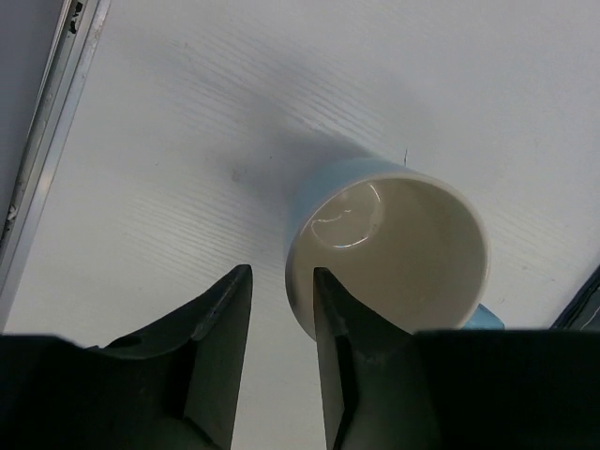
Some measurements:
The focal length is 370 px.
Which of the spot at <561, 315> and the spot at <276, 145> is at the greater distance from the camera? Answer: The spot at <561, 315>.
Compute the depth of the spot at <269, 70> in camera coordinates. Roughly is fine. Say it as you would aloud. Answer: Twenty-one centimetres.
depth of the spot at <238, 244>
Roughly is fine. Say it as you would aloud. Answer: Twenty-four centimetres.
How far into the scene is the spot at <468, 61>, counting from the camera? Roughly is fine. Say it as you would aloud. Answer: Twenty-two centimetres.
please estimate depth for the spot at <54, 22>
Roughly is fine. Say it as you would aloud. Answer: Twenty centimetres.
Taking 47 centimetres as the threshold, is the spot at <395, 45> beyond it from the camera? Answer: No.
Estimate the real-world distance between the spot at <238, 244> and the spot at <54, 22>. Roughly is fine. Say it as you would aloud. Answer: Sixteen centimetres.
